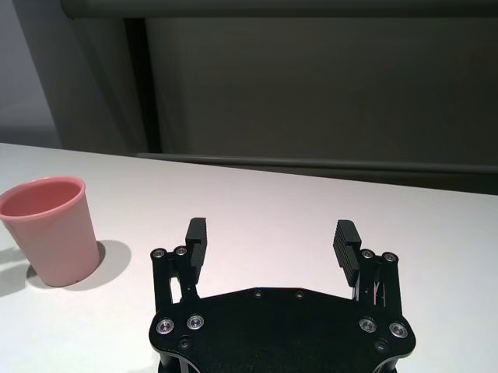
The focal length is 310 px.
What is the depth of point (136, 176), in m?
0.46
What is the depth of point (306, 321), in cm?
10.6
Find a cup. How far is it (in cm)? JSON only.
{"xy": [51, 228], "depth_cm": 24.3}
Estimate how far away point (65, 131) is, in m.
0.63
